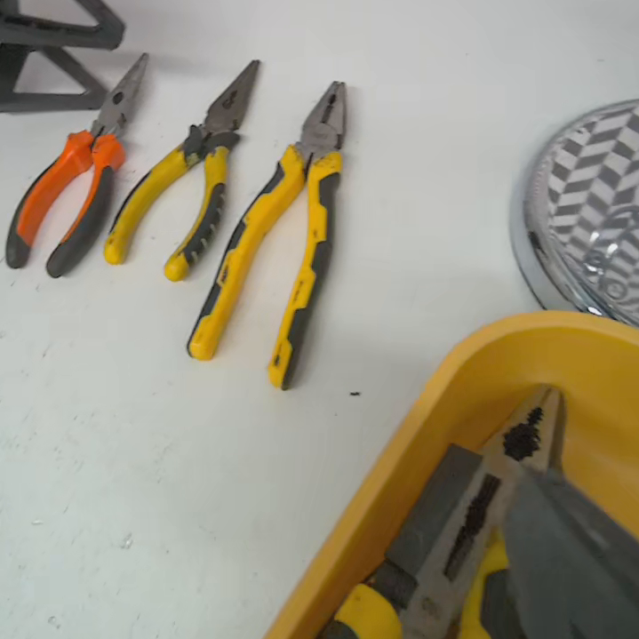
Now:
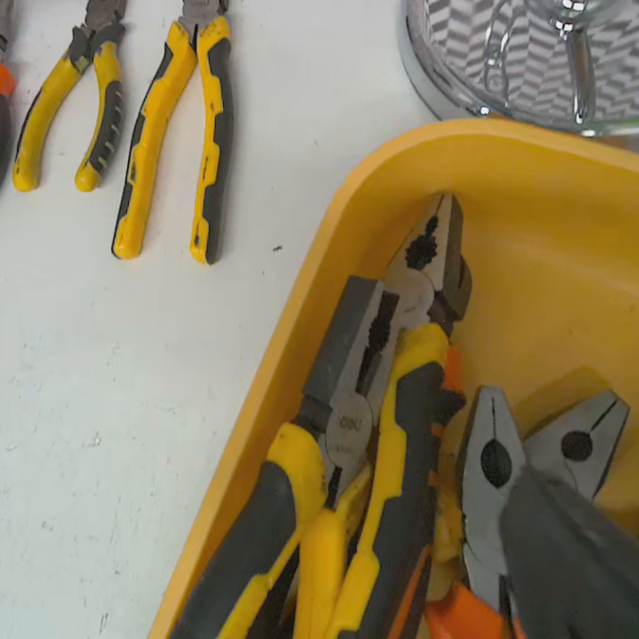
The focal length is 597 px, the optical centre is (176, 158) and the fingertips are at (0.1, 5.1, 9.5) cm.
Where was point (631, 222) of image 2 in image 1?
out of view
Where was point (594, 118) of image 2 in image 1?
out of view
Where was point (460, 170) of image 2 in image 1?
[576, 367]
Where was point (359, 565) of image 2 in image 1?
out of view
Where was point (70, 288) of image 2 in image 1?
[134, 372]
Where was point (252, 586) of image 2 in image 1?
out of view
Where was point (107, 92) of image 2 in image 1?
[212, 193]
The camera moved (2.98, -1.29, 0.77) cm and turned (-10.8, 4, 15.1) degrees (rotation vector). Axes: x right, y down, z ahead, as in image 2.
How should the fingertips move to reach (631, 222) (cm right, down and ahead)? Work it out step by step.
Same point in image 1: out of view, so can't triangulate
Depth: about 18.8 cm
Right of the camera: about 14.3 cm
Down from the camera: about 1.8 cm
From the fingertips = (right, down, depth) - fingertips = (14.3, 1.8, 18.8) - (0.1, 5.1, 9.5) = (14.2, -3.3, 9.3) cm
Between the fingers? no
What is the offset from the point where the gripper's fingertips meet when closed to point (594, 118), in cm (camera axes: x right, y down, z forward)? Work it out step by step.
Same point in image 1: out of view, so can't triangulate
Depth: about 22.9 cm
Right of the camera = (x - centre x) * depth / focal length = (594 - 176) * 22.9 / 597 = 16.0 cm
Down from the camera = (y - centre y) * depth / focal length = (118 - 158) * 22.9 / 597 = -1.5 cm
From the fingertips = (right, down, depth) - fingertips = (16.0, -1.5, 22.9) - (0.1, 5.1, 9.5) = (15.9, -6.6, 13.4) cm
Between the fingers? no
